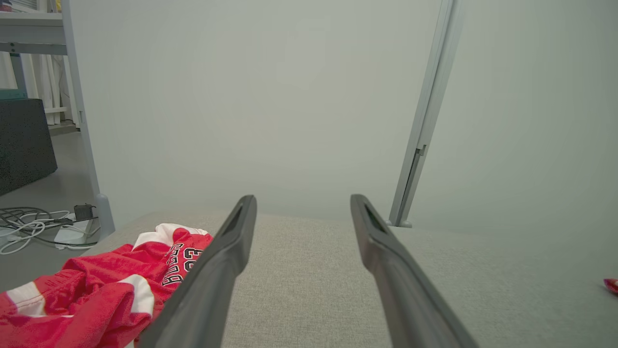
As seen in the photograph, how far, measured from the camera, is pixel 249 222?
91mm

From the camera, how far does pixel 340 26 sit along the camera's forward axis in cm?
62.0

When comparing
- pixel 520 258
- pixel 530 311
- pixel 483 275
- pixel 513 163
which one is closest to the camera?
pixel 530 311

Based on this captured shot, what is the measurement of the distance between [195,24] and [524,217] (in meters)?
1.187

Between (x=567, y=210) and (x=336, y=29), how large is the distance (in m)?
0.983

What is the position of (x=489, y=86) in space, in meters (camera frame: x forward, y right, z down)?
(0.669, 0.519, -0.233)

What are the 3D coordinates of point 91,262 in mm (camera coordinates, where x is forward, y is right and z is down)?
(246, -233, 102)

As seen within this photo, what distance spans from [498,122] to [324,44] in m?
0.565

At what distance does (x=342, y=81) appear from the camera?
2.178 feet

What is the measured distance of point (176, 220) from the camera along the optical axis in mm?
452

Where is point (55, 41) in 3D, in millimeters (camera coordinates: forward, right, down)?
(630, -720, -358)

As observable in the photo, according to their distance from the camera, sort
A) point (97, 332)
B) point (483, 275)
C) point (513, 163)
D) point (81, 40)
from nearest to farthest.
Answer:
point (97, 332), point (483, 275), point (81, 40), point (513, 163)

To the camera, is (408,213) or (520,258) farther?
(408,213)

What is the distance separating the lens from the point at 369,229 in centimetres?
8.3

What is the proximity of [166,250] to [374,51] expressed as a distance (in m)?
0.648

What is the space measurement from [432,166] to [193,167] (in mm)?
745

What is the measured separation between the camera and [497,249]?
1.446 feet

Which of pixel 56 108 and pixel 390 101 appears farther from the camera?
pixel 56 108

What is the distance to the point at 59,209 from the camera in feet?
3.753

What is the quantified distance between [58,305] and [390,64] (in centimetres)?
75.2

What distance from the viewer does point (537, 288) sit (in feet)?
1.088

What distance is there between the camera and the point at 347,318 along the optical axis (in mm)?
260

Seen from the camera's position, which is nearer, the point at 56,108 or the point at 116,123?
the point at 116,123
